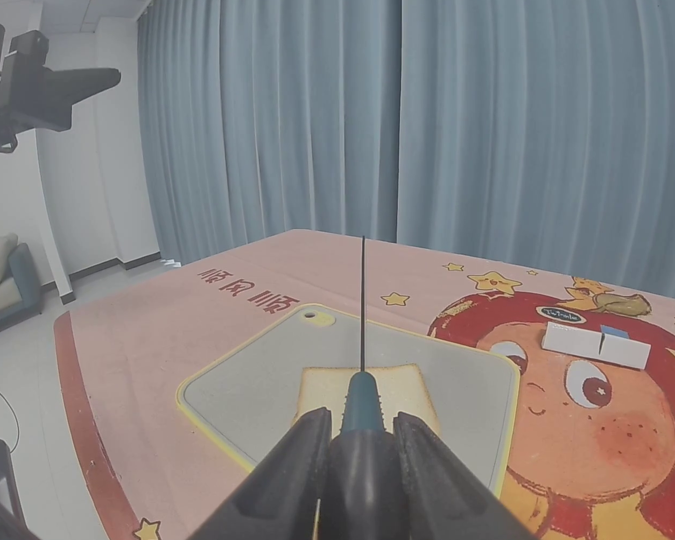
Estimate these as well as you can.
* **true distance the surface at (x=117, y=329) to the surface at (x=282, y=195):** 123.0 centimetres.
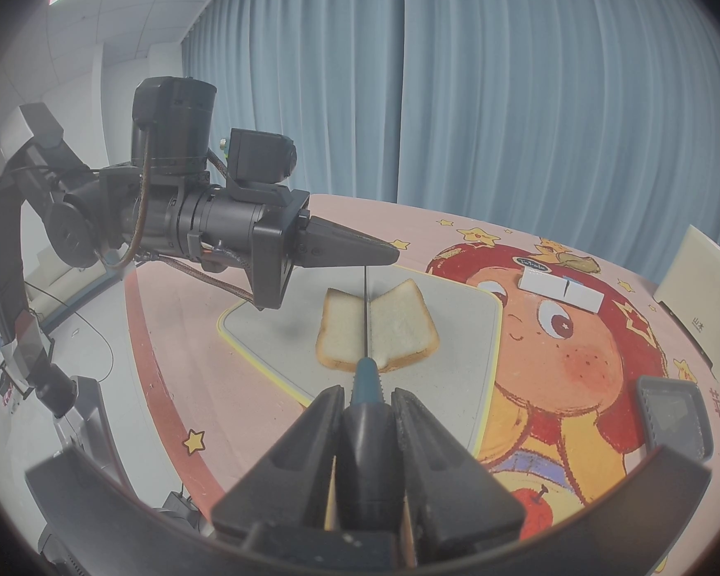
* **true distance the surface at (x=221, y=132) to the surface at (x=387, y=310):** 239.4 centimetres.
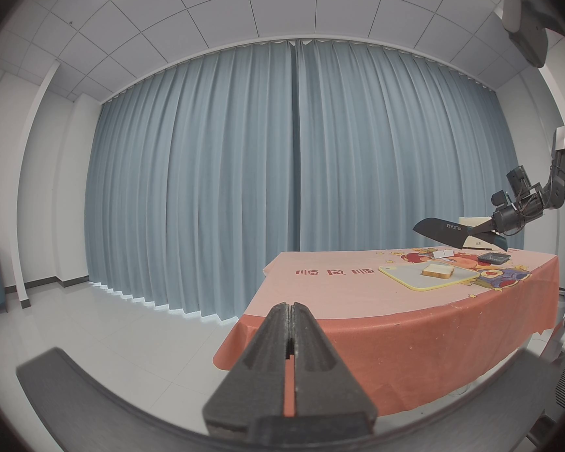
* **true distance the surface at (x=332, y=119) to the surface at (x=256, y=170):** 77.2 centimetres.
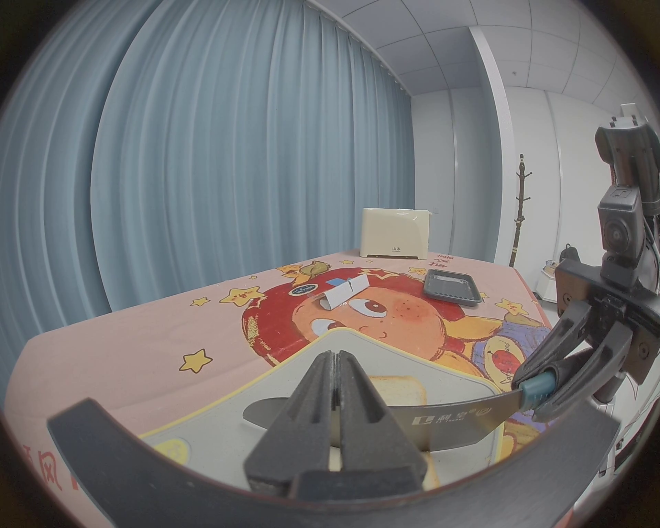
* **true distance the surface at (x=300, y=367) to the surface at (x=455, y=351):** 17.0 centimetres.
